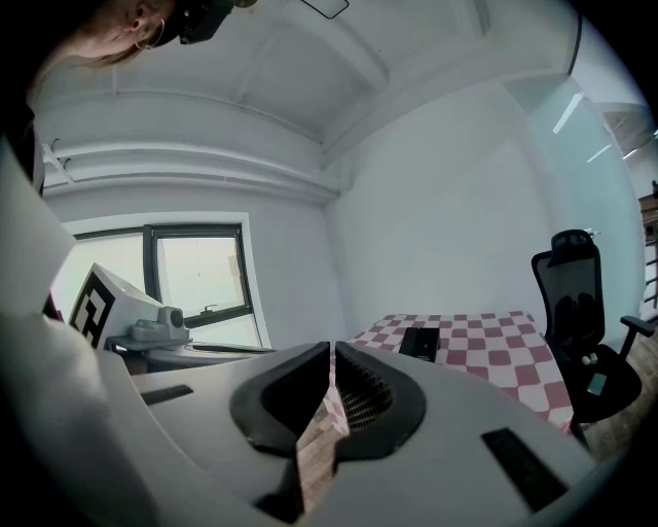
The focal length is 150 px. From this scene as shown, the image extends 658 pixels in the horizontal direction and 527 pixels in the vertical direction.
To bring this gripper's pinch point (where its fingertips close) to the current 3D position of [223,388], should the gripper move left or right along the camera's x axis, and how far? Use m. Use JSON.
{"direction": "left", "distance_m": 0.031}

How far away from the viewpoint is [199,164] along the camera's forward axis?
0.821 metres

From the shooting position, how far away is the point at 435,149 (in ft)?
3.428

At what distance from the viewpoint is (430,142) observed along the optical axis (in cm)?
105.8

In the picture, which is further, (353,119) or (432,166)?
(353,119)

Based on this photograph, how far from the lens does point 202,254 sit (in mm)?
1245

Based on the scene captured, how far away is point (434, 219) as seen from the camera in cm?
116.4

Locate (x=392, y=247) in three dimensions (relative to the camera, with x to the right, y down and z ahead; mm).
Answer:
(616, -155, 1468)

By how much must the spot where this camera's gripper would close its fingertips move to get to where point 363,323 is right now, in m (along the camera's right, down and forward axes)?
(0.413, 0.678, 1.679)

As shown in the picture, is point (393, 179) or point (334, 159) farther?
point (334, 159)

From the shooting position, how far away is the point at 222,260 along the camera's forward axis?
1.390 m

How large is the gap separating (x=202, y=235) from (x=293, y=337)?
1.337 metres

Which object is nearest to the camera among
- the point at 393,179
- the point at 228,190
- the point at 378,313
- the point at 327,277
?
the point at 228,190

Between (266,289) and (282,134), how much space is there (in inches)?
80.08

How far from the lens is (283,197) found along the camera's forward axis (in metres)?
1.615

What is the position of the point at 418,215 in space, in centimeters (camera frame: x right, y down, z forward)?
(79.9, -42.7, 125.2)

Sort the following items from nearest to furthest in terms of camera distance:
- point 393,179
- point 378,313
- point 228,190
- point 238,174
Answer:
point 238,174 < point 228,190 < point 393,179 < point 378,313

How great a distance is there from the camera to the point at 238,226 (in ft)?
4.857

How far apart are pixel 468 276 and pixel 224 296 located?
2.199 m

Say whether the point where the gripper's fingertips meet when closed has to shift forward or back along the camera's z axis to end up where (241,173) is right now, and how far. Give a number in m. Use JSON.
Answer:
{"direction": "forward", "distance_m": 0.967}

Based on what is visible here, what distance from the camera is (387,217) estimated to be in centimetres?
147.3

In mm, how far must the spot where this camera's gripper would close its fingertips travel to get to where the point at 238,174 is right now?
1456

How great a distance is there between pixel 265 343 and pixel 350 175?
6.783 feet

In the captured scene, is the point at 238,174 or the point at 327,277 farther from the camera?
the point at 327,277

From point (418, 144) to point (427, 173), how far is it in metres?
0.317

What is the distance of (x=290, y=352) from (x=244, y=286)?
1.637m

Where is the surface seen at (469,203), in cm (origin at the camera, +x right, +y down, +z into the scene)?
(111.1, -47.8, 94.7)
